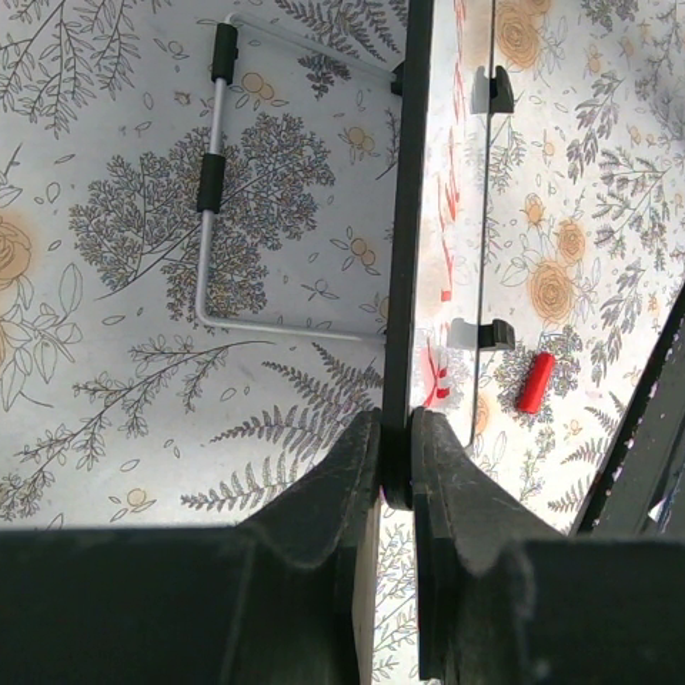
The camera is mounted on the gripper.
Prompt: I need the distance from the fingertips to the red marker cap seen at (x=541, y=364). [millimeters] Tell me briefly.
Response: Something like 259 mm.

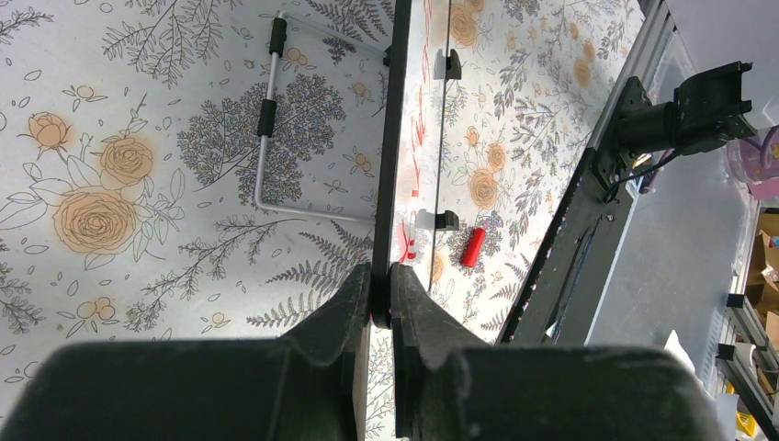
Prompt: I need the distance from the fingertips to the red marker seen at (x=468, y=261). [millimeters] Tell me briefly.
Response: Something like 247 mm.

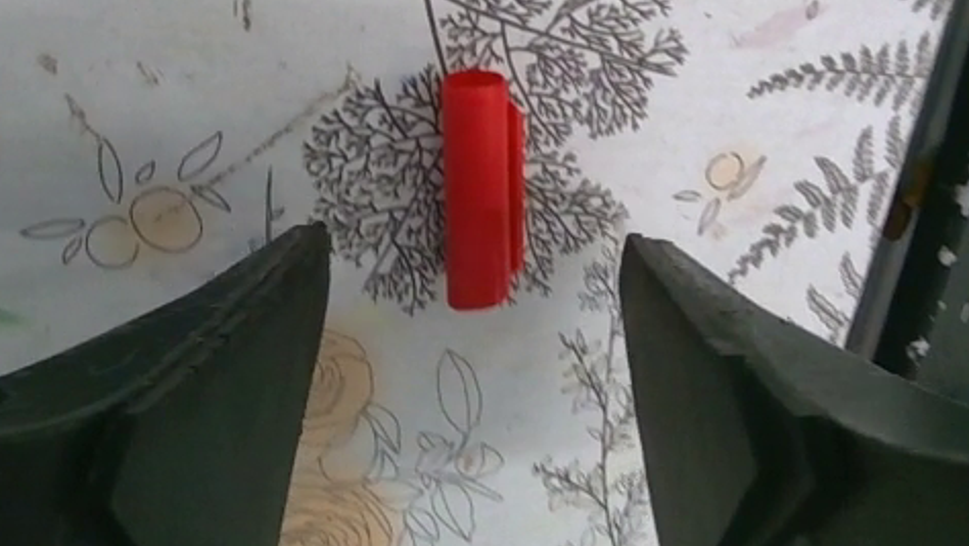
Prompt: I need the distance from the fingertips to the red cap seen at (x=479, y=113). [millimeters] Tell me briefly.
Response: Something like 25 mm.

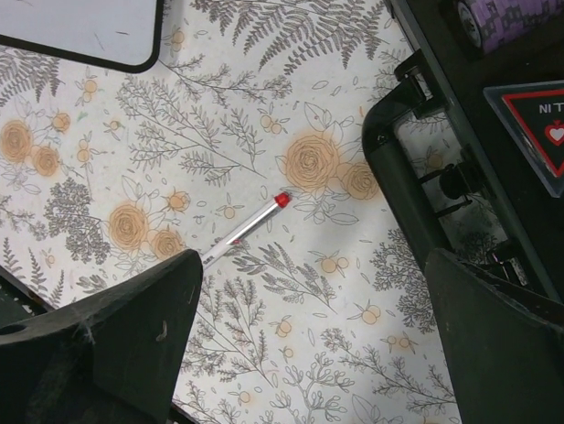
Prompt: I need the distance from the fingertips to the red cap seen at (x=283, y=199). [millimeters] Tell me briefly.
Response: Something like 150 mm.

